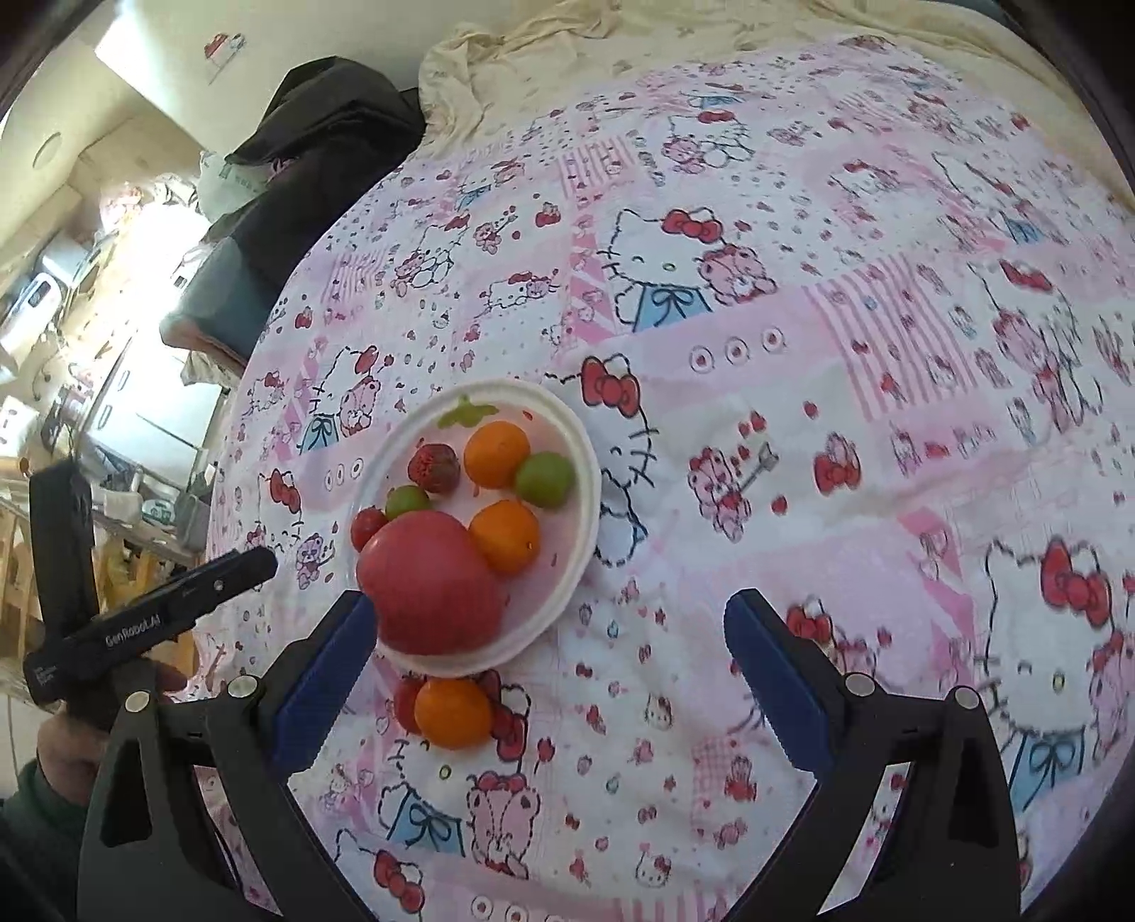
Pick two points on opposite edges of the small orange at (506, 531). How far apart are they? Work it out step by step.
Real span ≈ 3.9 cm
Opposite edges: (490, 505), (527, 565)
Span in the image = √((527 - 490)² + (565 - 505)²) = 70 px
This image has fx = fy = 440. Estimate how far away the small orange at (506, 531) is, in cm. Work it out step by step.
Depth = focal length × real span / span in the image = 440 × 3.9 / 70 = 24.5 cm
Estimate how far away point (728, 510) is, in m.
0.211
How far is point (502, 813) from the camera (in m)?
0.174
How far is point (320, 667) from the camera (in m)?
0.076
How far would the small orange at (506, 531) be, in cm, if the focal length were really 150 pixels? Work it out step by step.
Depth = focal length × real span / span in the image = 150 × 3.9 / 70 = 8.4 cm
